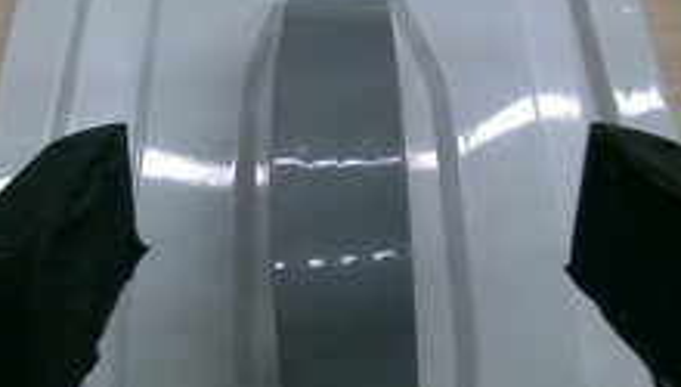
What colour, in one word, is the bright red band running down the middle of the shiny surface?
Grey
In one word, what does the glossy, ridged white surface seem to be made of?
Plastic
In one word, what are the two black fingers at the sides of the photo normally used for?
Gripping
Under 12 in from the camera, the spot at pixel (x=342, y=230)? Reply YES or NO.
YES.
